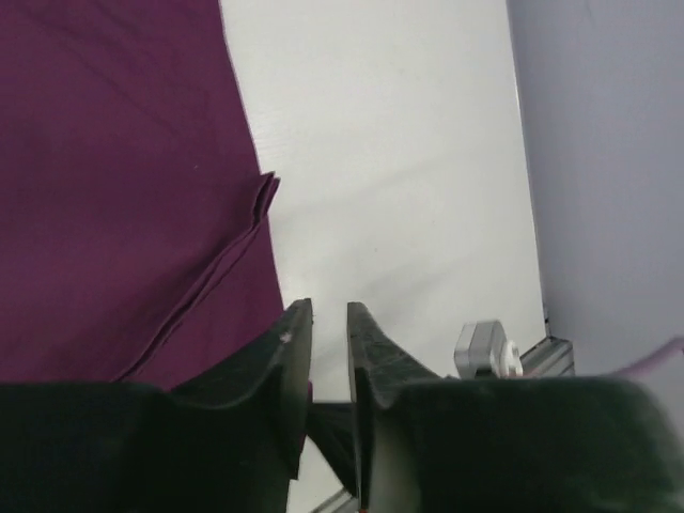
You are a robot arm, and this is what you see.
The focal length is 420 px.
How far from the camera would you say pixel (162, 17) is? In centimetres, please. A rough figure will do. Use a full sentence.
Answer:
Pixel (162, 17) lies at roughly 31 centimetres from the camera.
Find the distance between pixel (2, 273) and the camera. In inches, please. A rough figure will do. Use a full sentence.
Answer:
Pixel (2, 273) lies at roughly 10 inches from the camera.
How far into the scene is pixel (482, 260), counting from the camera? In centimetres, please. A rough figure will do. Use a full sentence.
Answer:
The z-distance from the camera to pixel (482, 260) is 55 centimetres.
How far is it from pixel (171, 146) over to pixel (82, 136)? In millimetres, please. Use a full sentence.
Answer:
Between pixel (171, 146) and pixel (82, 136), the distance is 58 millimetres.
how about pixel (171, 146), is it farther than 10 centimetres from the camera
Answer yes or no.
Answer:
Yes
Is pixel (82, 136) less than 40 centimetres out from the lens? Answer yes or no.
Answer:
Yes
